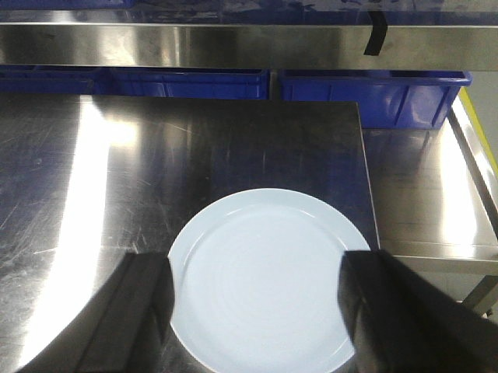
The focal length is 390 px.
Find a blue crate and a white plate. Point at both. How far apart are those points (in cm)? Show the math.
Blue crate: pixel (393, 99), depth ≈ 102.6 cm
White plate: pixel (254, 259), depth ≈ 35.8 cm
Offset across the image ≈ 47.4 cm
Depth offset = 102.6 − 35.8 = 66.8 cm
Distance = √(offset across the image² + depth offset²) = √(47.4² + 66.8²) = 81.9 cm
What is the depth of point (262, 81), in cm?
96.2
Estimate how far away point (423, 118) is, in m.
1.07
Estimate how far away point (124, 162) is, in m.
0.45
